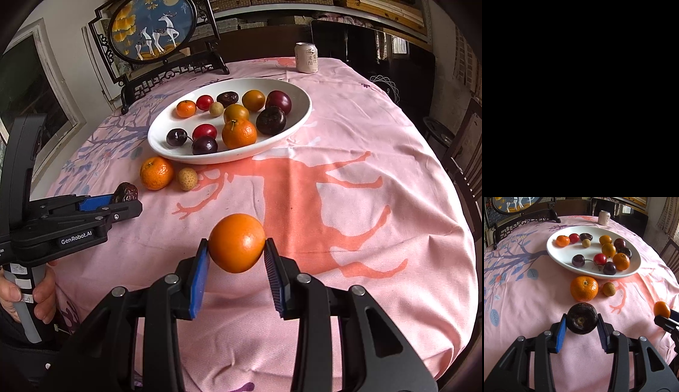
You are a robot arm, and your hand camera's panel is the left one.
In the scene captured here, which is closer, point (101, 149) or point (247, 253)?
point (247, 253)

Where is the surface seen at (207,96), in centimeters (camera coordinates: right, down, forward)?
(-5.8, -18.3, 30.0)

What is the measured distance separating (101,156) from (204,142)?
1.030 feet

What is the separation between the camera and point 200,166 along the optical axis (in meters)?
0.225

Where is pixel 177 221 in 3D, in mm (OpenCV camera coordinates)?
(-64, 25, 186)

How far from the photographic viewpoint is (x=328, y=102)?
27.5cm

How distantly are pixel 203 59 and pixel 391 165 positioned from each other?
2.096 feet

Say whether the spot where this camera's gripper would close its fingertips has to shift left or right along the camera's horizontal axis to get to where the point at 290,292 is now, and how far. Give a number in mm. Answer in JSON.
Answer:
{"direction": "right", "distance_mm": 23}

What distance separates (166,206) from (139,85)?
587mm

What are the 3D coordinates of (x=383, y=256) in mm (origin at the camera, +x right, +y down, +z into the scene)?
(111, 46, 105)

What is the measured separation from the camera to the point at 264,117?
223 mm

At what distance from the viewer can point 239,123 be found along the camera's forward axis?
19.8 centimetres

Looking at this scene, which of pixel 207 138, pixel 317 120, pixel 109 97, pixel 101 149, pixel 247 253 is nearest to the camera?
pixel 247 253

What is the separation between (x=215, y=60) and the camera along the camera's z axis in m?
0.518

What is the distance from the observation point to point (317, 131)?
228 mm

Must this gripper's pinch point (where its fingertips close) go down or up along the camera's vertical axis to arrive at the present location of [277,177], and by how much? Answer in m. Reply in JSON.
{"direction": "up", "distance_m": 0.057}

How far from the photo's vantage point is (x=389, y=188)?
5.80 inches

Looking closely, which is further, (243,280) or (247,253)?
(243,280)

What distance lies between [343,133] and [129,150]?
370 mm

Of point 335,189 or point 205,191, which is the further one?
point 205,191

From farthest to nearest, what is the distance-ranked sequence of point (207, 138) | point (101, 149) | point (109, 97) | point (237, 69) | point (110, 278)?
point (109, 97), point (237, 69), point (101, 149), point (207, 138), point (110, 278)

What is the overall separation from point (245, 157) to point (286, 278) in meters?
0.148

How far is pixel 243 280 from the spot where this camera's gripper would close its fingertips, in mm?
30

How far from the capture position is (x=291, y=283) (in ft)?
0.257

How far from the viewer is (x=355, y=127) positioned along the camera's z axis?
21.7cm

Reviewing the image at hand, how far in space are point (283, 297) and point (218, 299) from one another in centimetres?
7.4

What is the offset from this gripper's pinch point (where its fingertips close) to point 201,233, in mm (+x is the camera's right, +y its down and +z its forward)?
(-36, -2, 42)
